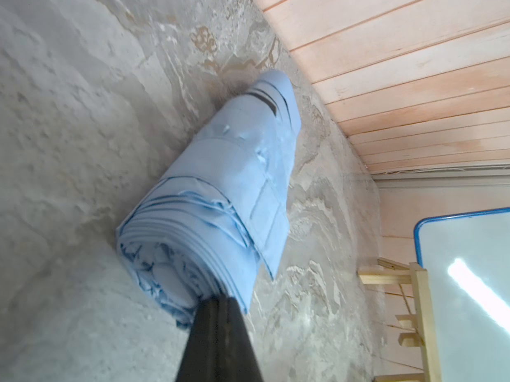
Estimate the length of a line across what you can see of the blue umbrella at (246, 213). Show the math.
Physical span ≈ 6.3 cm
Edge pixels: (179, 156), (284, 245)
Span in the image = √((284 − 179)² + (245 − 156)²) = 138 px
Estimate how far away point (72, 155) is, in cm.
10.1
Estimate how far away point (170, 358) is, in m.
0.127
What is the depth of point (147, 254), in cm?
10.2
